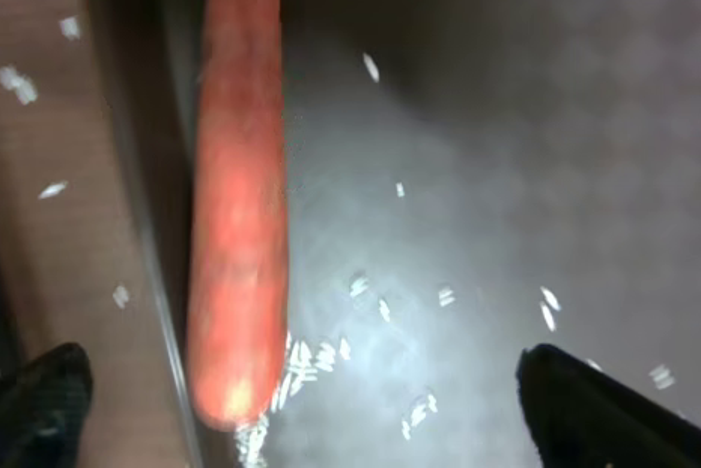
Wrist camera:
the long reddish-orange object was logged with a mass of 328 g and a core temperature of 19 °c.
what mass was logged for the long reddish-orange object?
328 g
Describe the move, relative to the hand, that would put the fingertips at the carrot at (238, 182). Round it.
Left: 2 cm, up: 2 cm, forward: 4 cm.
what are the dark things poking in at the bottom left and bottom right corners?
the gripper's fingers
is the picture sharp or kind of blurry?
kind of blurry
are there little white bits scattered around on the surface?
yes, there are
